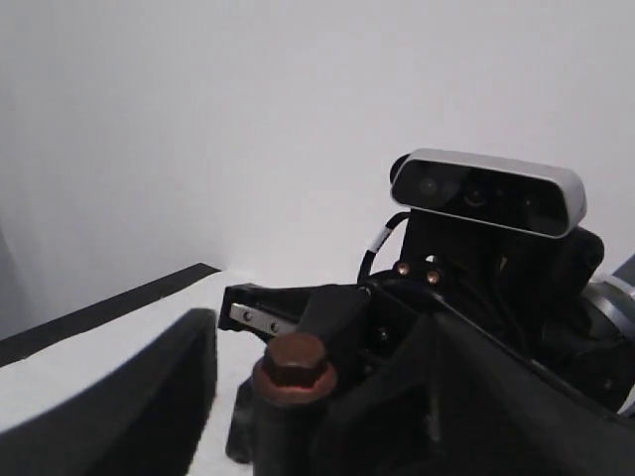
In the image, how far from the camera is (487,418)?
87mm

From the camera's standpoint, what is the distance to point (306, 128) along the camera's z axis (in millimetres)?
774

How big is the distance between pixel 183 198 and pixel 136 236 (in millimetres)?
164

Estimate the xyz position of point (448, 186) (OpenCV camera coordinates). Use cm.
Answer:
(5.4, -1.2, 20.4)

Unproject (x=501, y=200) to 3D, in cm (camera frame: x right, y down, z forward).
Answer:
(7.2, -0.6, 19.4)

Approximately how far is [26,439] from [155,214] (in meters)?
0.96

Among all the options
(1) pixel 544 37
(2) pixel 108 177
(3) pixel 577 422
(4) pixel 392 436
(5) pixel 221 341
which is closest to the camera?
(3) pixel 577 422

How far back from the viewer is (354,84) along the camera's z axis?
2.352ft

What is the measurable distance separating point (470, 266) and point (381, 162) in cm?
52.6

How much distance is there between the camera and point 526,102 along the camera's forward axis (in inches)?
24.25

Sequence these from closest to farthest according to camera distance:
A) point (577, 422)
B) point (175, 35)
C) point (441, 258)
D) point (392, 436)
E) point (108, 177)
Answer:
point (577, 422)
point (392, 436)
point (441, 258)
point (175, 35)
point (108, 177)

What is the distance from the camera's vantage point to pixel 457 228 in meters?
0.21

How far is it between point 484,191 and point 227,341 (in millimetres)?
576

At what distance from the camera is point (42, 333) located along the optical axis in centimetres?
65.4

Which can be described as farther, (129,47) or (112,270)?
(112,270)

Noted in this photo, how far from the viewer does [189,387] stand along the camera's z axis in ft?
0.33

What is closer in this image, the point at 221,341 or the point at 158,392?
the point at 158,392

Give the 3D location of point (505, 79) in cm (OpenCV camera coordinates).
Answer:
(23.5, -17.2, 62.0)

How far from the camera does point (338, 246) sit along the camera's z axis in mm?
798

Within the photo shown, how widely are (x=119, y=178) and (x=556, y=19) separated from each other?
82.0 centimetres

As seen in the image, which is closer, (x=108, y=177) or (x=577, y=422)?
(x=577, y=422)

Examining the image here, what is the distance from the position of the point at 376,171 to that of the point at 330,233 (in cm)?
13.3

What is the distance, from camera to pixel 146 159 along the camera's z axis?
0.96 metres
